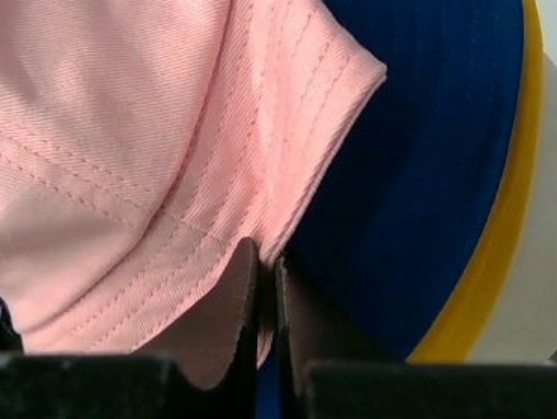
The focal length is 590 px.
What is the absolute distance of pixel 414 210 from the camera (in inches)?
5.82

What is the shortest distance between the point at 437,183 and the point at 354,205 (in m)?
0.022

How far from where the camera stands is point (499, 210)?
0.152 metres

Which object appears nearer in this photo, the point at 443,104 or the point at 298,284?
the point at 298,284

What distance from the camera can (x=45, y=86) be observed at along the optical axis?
0.472 feet

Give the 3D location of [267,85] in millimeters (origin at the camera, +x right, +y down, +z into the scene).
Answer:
(-3, -31, 145)

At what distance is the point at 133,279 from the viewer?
15.1 cm

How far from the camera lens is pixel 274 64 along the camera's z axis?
0.463 ft

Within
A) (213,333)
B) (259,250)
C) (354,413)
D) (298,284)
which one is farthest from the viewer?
(259,250)

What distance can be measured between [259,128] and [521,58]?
70 mm

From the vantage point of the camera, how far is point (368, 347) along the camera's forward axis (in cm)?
8.2

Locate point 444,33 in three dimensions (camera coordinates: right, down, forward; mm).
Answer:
(44, -47, 154)

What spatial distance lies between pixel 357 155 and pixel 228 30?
0.046 metres

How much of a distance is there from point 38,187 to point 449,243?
0.332 ft

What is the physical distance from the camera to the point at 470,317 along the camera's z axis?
15.3cm

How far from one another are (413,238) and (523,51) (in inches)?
2.24

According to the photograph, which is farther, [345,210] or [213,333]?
[345,210]

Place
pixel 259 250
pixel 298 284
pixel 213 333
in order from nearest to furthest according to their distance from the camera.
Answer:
1. pixel 213 333
2. pixel 298 284
3. pixel 259 250

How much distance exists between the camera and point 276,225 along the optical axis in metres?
0.131

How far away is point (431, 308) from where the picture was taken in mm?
146

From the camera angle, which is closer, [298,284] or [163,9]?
[298,284]

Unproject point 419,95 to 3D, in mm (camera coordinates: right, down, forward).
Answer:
(37, -30, 152)

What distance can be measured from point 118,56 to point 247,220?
0.054 m
